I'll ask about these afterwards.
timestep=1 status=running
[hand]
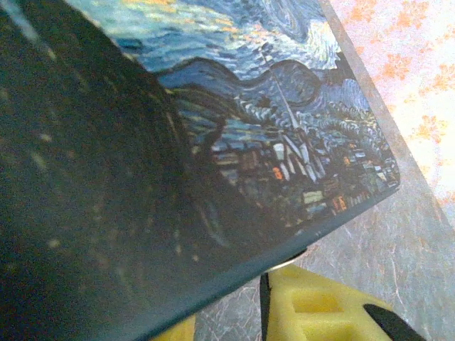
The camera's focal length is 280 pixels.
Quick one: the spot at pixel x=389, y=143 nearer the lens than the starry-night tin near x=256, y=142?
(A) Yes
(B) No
B
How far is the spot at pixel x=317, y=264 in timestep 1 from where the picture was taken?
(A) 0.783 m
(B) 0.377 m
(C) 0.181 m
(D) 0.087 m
C
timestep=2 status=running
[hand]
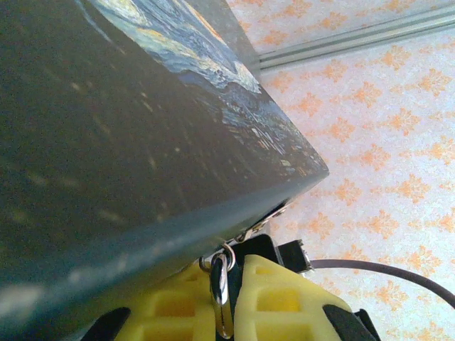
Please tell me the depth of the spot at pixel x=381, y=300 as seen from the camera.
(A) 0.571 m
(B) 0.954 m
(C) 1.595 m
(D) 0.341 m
A
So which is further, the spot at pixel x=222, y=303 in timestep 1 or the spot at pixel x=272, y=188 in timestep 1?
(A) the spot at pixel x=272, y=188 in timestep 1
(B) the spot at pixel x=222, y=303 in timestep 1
B
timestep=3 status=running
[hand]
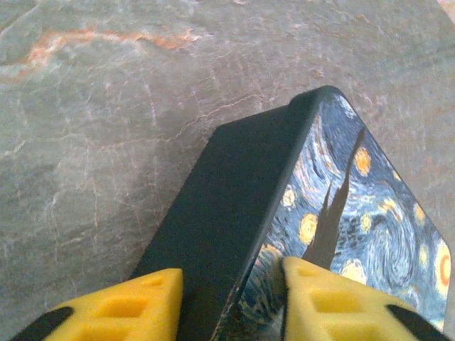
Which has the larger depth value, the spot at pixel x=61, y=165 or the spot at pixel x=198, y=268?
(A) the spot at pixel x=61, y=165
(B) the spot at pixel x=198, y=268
A
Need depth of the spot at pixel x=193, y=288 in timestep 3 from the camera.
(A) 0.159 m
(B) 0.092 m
B
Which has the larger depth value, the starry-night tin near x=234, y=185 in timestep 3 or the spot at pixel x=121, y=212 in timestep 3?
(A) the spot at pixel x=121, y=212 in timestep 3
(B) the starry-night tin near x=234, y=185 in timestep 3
A
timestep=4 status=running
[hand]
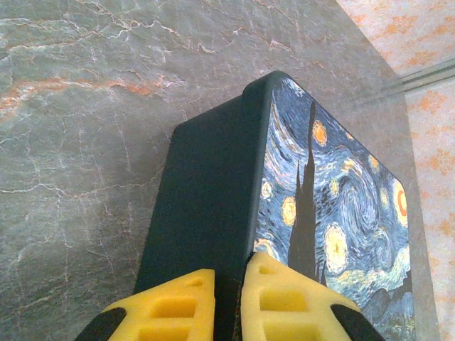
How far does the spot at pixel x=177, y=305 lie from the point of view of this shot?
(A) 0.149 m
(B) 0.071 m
B
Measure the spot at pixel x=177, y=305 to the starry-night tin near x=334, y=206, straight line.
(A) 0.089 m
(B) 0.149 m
A
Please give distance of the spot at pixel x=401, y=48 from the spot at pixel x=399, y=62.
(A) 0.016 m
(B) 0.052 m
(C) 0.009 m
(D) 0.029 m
B
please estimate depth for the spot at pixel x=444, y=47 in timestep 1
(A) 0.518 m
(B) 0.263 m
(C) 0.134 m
A
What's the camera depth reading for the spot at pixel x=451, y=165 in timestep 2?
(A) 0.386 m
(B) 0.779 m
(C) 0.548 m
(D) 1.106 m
C
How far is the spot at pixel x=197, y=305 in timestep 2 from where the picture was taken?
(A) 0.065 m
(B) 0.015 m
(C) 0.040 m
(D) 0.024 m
A
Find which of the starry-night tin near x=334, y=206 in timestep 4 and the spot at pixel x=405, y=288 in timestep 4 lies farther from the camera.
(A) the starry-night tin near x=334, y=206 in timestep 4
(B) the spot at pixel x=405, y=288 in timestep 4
B
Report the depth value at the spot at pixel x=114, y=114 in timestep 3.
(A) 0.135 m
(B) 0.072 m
A
